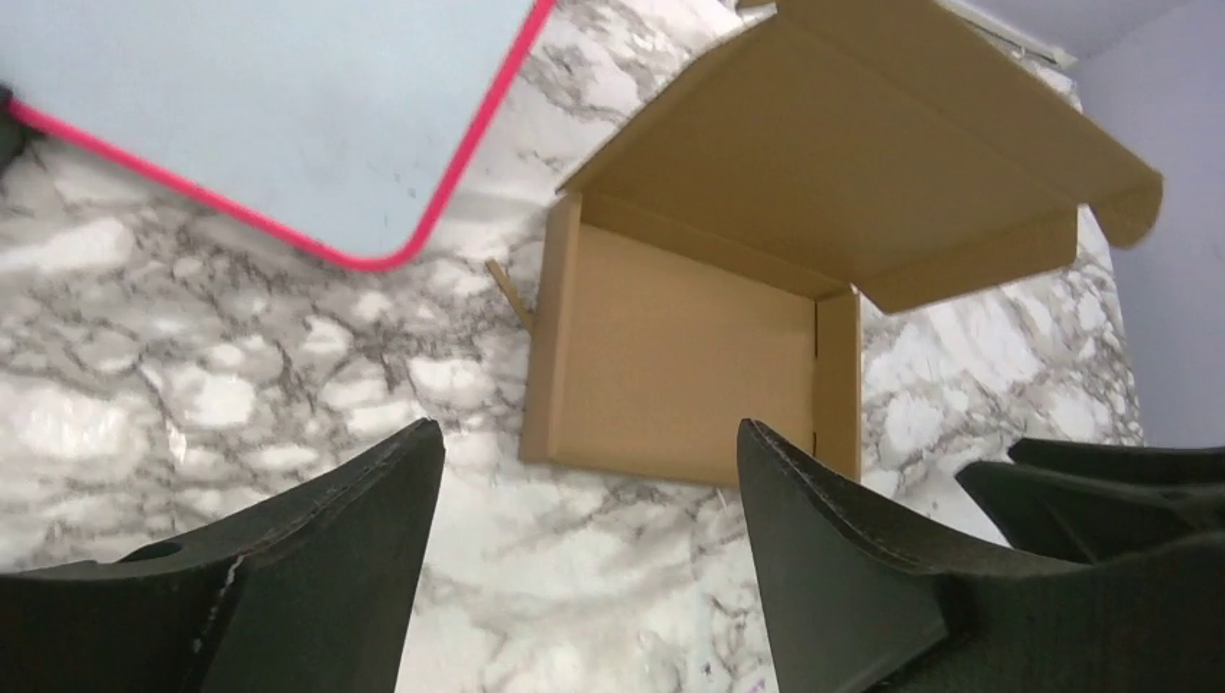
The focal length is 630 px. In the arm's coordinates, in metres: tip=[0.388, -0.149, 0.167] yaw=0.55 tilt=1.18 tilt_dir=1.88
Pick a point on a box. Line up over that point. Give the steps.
Box: at (853, 159)
Where the gripper would land: (427, 467)
Error right in the picture: about 0.136 m
Error up in the picture: about 0.126 m
Picture right, in the arm's axes = (cos(yaw), sin(yaw)) = (cos(0.55), sin(0.55)) = (0.853, 0.523)
Picture up, in the arm's axes = (-sin(yaw), cos(yaw)) = (-0.523, 0.853)
Move = error right * picture right + error up * picture up = 0.136 * (0.853, 0.523) + 0.126 * (-0.523, 0.853) = (0.050, 0.179) m
Target = tip + move = (0.388, -0.149) + (0.050, 0.179) = (0.438, 0.030) m
Length of the move = sqrt(0.050^2 + 0.179^2) = 0.186 m
Lined up to begin with (within 0.02 m)? 0.186 >= 0.02, so no
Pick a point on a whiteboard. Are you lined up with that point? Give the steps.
Whiteboard: at (299, 109)
Where the gripper would land: (427, 467)
Error right in the picture: about -0.069 m
Error up in the picture: about 0.113 m
Picture right, in the arm's axes = (cos(yaw), sin(yaw)) = (cos(0.55), sin(0.55)) = (0.853, 0.523)
Picture up, in the arm's axes = (-sin(yaw), cos(yaw)) = (-0.523, 0.853)
Move = error right * picture right + error up * picture up = -0.069 * (0.853, 0.523) + 0.113 * (-0.523, 0.853) = (-0.118, 0.060) m
Target = tip + move = (0.388, -0.149) + (-0.118, 0.060) = (0.270, -0.089) m
Length of the move = sqrt((-0.118)^2 + 0.060^2) = 0.132 m
Lined up (within 0.02 m)? 0.132 >= 0.02, so no
